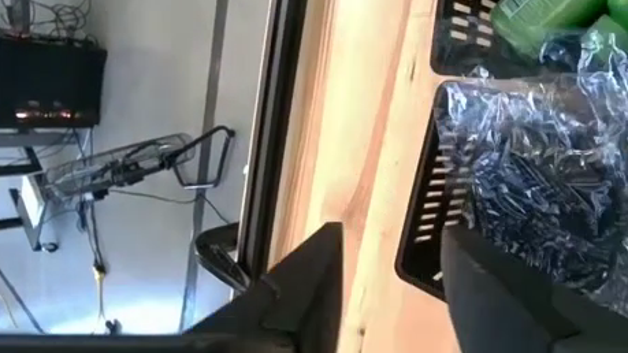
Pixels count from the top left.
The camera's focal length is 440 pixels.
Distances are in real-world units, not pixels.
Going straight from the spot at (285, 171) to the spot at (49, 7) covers 276 cm.
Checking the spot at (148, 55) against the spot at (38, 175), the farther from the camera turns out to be the spot at (38, 175).
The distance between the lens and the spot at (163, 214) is 220 cm.
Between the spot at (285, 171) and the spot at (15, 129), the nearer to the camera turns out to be the spot at (285, 171).
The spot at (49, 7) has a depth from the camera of 255 cm.
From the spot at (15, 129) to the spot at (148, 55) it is 91 cm.
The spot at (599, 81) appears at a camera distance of 16 cm.
